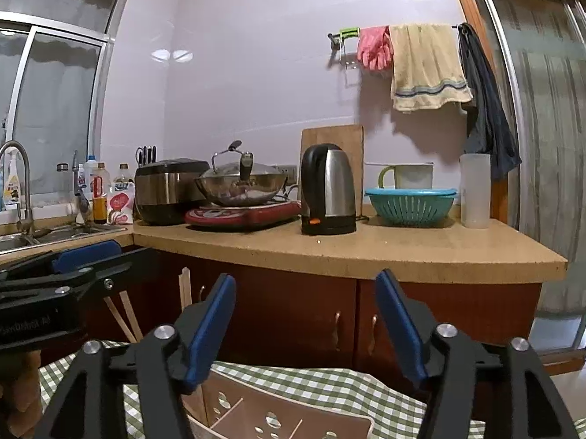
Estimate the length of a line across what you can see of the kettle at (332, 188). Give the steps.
Physical size ≈ 14.1 cm
Endpoints: (301, 189), (354, 188)
Size in pixels = √((354 - 301)² + (189 - 188)²) = 53 px
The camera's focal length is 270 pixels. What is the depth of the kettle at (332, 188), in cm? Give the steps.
Depth = focal length · physical size / size in pixels = 270 · 14.1 / 53 = 71.8 cm
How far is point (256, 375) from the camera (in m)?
0.42
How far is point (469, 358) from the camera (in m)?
0.06
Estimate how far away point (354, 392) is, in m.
0.37
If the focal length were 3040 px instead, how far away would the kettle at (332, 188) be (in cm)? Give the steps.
Depth = focal length · physical size / size in pixels = 3040 · 14.1 / 53 = 808.8 cm
